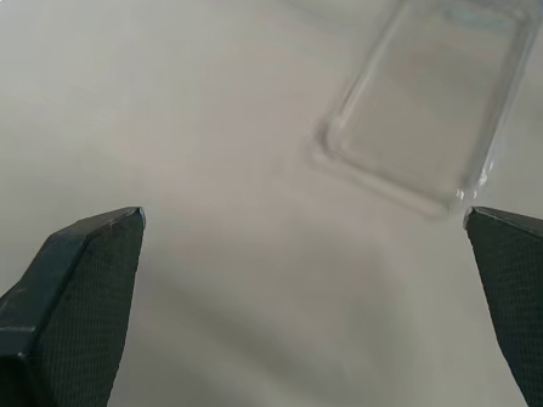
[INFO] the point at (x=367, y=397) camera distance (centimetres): 12.9
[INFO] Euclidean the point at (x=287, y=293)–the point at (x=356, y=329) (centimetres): 2.3
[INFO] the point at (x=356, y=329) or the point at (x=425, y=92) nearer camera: point at (x=356, y=329)
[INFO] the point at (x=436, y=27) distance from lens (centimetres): 21.3
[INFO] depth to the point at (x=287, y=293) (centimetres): 14.6
